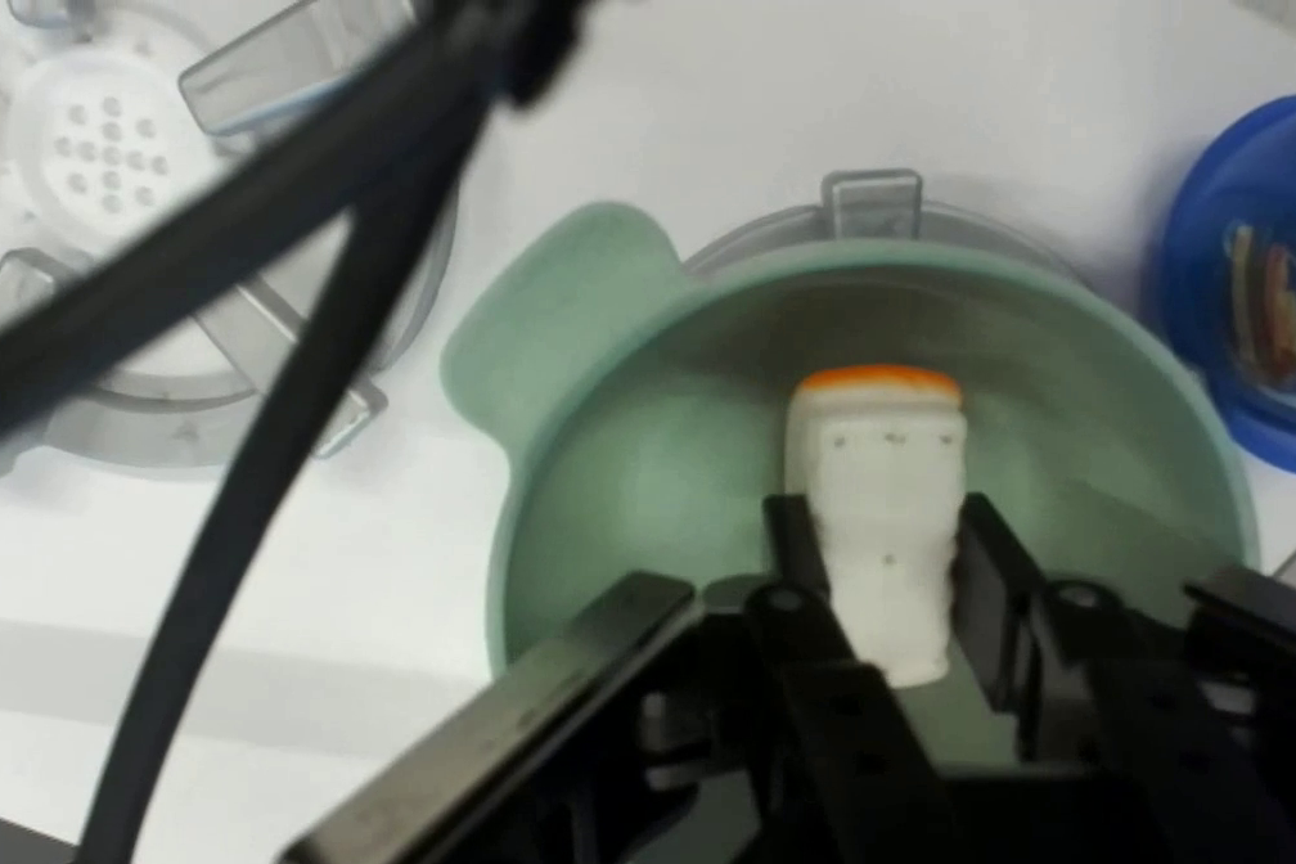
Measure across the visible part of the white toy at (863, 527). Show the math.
Physical size ≈ 2.5 cm
Endpoints: (811, 526), (958, 529)
Size in the image = √((958 - 811)² + (529 - 526)²) = 147 px
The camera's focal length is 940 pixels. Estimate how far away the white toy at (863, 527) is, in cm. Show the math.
Distance = focal length × physical size / size in the image = 940 × 2.5 / 147 = 16.0 cm
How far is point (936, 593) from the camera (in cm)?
16.2
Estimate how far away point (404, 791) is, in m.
0.091
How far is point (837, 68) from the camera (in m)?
0.193
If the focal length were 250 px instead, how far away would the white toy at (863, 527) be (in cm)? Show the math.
Distance = focal length × physical size / size in the image = 250 × 2.5 / 147 = 4.3 cm
